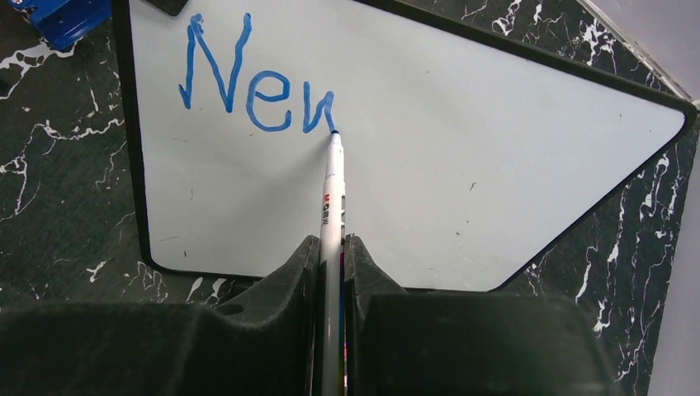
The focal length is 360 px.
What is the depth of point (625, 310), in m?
0.441
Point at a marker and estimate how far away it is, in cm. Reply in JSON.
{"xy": [328, 340], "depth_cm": 11.0}
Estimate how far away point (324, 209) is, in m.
0.149
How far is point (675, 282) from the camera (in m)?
0.483
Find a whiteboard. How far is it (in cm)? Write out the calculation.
Location: (494, 140)
Endpoints: (127, 125), (645, 161)
Size in the image = √((645 - 127)² + (161 - 125)²) = 519 px
Real size ≈ 29.8 cm
Distance from the camera = focal length × real size / size in the image = 360 × 29.8 / 519 = 20.7 cm
